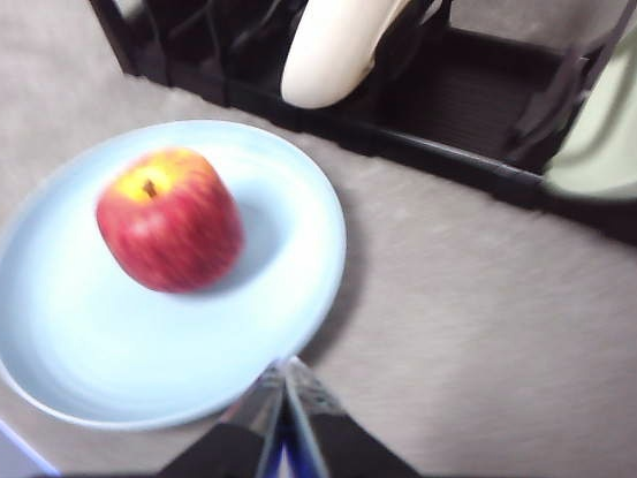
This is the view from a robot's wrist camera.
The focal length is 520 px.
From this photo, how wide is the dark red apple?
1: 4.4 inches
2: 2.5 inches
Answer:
2
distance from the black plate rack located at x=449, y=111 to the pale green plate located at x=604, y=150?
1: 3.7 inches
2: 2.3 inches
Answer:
1
